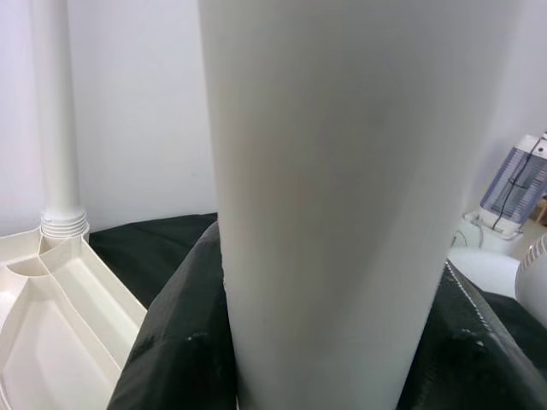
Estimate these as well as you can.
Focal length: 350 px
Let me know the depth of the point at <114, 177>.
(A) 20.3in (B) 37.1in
A
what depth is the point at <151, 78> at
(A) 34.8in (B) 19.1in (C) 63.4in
B
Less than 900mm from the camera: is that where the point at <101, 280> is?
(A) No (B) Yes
B
